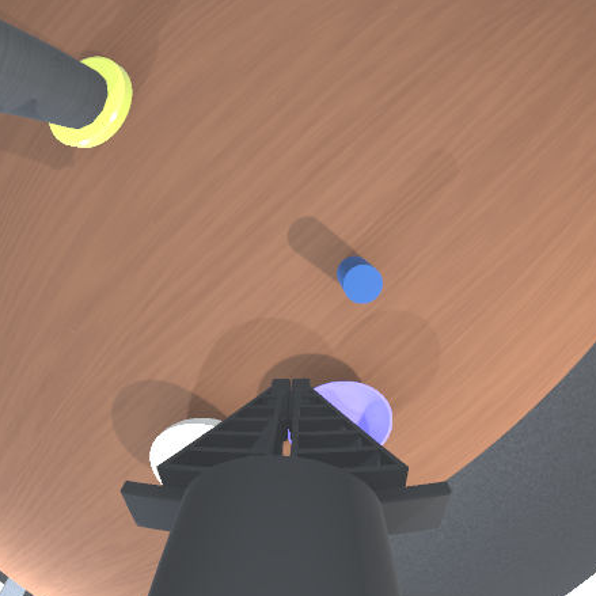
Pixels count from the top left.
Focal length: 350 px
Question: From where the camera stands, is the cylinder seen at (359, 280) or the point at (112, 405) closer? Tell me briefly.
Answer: Should be the cylinder seen at (359, 280).

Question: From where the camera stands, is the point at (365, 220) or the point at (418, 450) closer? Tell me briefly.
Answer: Should be the point at (365, 220).

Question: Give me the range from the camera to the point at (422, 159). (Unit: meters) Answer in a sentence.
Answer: The depth is 0.286m.

